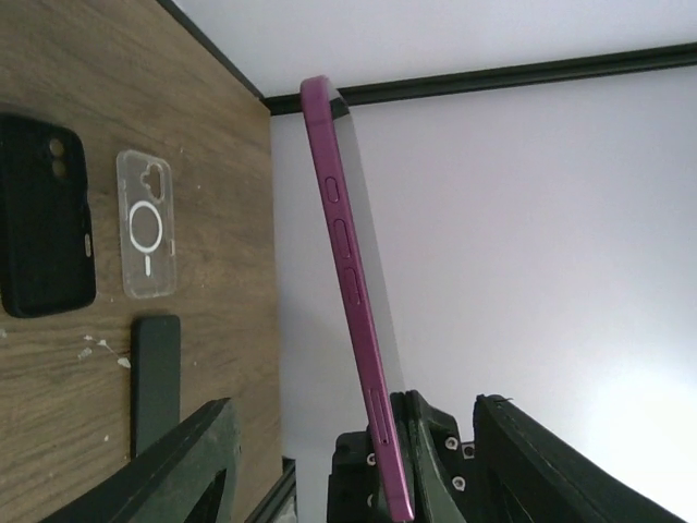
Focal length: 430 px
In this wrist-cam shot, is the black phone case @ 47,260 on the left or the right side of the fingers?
Left.

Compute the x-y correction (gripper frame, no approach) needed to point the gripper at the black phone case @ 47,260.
0.245 meters to the left / 0.067 meters down.

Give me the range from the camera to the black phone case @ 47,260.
About 0.337 meters.

